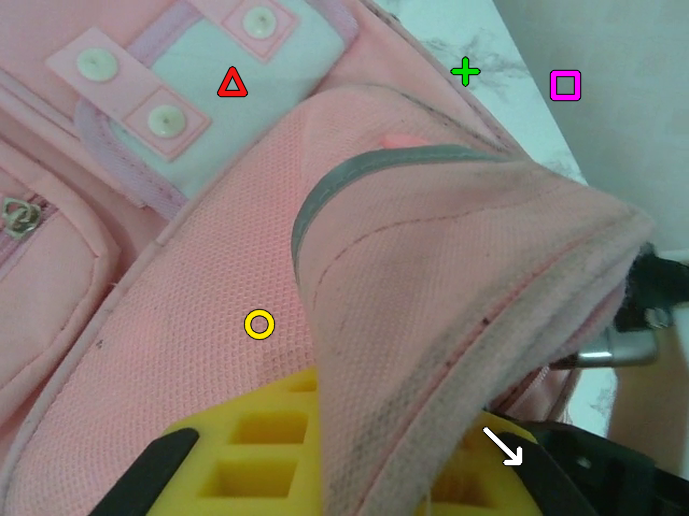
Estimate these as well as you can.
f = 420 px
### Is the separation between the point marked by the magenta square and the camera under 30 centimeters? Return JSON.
{"result": false}

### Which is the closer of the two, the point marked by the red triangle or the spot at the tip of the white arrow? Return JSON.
{"result": "spot at the tip of the white arrow"}

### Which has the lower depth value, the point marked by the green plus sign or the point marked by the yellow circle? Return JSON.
{"result": "point marked by the yellow circle"}

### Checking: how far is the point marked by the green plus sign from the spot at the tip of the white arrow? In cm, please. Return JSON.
{"result_cm": 44.7}

